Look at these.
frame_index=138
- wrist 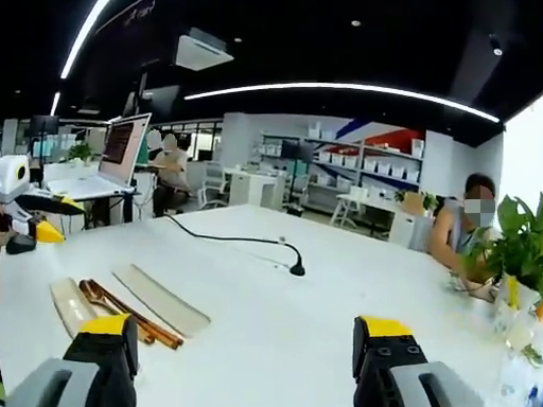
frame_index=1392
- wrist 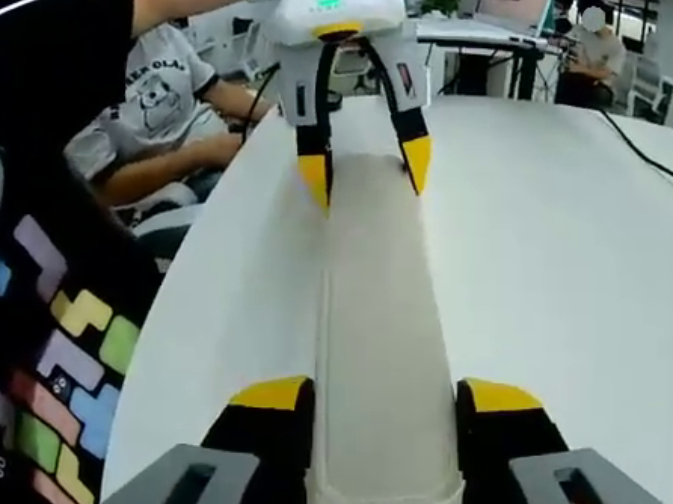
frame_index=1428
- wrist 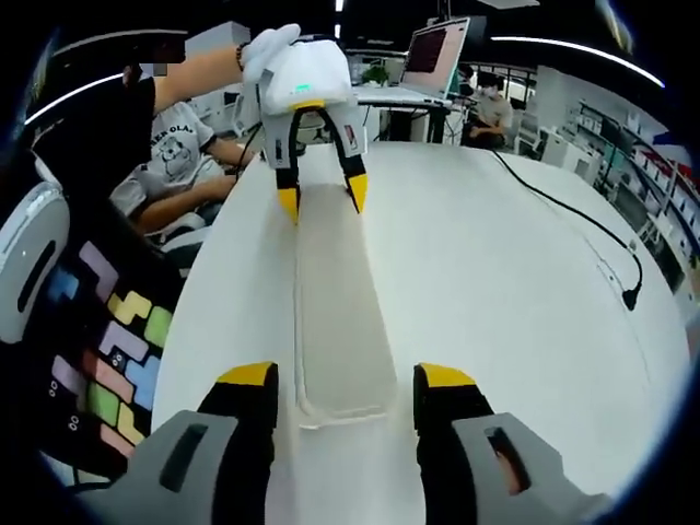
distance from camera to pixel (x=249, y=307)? 0.183 meters
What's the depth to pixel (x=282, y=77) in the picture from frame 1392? 0.199 meters
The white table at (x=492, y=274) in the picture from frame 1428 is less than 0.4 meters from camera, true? yes
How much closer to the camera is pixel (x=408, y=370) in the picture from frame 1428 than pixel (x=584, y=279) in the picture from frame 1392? 0.027 meters
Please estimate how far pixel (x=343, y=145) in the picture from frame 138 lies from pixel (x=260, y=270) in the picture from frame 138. 5.017 meters
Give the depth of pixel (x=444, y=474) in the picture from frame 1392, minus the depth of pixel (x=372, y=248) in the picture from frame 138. -0.724 meters
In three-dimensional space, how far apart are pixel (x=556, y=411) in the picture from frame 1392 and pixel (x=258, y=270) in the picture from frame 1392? 0.202 meters
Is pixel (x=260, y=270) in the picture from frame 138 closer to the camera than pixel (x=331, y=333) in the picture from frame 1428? no
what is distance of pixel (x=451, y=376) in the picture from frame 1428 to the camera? 0.086 meters
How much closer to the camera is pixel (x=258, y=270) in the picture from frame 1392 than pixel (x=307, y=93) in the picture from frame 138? 4.477 meters
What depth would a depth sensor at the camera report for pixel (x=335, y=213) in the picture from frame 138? 3.166 meters
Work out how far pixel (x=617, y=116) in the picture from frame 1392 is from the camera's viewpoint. 0.414 meters
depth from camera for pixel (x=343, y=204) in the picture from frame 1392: 0.197 meters
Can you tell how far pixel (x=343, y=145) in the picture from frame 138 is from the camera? 4.964 meters
